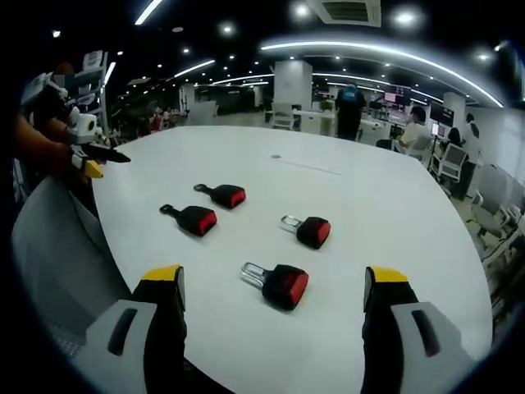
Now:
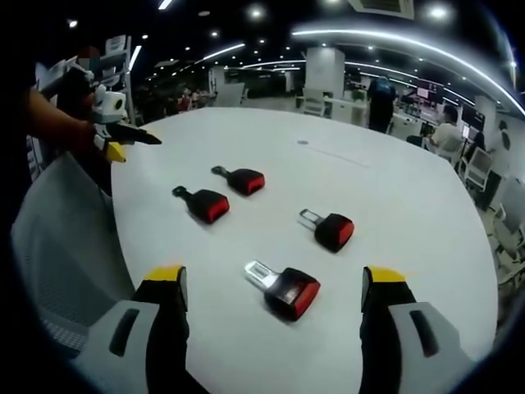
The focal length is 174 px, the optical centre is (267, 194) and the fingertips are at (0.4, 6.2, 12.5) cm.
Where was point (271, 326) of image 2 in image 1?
[269, 316]
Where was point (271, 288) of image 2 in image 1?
[266, 284]
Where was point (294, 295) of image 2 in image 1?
[288, 286]
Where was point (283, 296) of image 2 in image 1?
[278, 288]
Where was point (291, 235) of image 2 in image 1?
[275, 238]
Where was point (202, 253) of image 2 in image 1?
[197, 262]
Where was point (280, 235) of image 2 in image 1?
[266, 239]
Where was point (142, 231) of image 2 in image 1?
[135, 248]
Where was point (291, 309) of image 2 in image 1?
[287, 299]
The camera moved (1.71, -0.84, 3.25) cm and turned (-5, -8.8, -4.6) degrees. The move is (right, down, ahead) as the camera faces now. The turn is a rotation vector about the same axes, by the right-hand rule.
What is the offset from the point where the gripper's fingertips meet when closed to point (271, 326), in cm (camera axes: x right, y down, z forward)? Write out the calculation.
Same point in image 1: (269, 316)
Lens distortion: too large to triangulate
Depth ≈ 14.5 cm
Right of the camera ≈ 0.4 cm
Down from the camera ≈ 13.9 cm
From the fingertips = (right, down, depth) − fingertips = (0.4, 13.9, 14.5) − (0.4, 6.2, 12.5) = (0.0, 7.7, 2.0) cm
Between the fingers? no
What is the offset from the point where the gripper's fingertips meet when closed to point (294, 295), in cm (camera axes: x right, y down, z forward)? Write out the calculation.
Same point in image 1: (288, 286)
Lens distortion: too large to triangulate
Depth ≈ 15.1 cm
Right of the camera ≈ 2.7 cm
Down from the camera ≈ 10.1 cm
From the fingertips = (right, down, depth) − fingertips = (2.7, 10.1, 15.1) − (0.4, 6.2, 12.5) = (2.3, 3.9, 2.6) cm
Between the fingers? no
